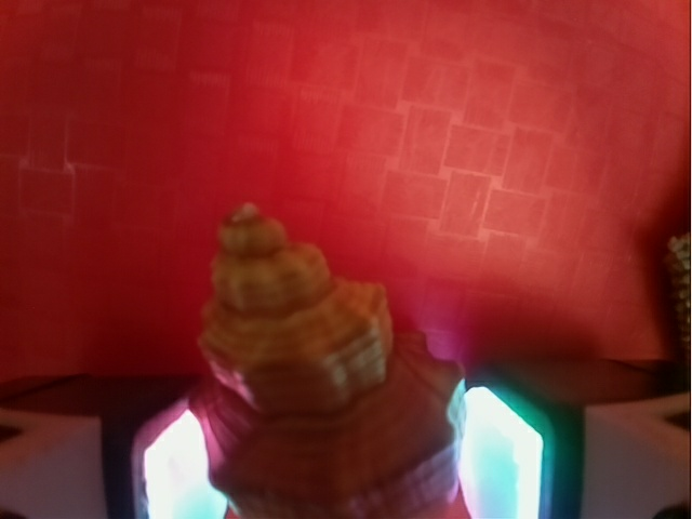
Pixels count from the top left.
Please tell me the depth of the surface at (108, 208) as seen from the camera.
=> About 56 mm from the camera.
Depth reading at the surface at (607, 310)?
=> Roughly 62 mm.
How far away from the viewer does the surface at (682, 342) sit?
=> Around 61 mm.
Checking: how far is the surface at (165, 333) from the surface at (607, 310)?
=> It comes to 79 mm.
Calculate the distance from the surface at (51, 324) to the surface at (44, 199).
=> roughly 22 mm
Need depth of the surface at (44, 199) from the camera.
=> The surface at (44, 199) sits about 55 mm away.
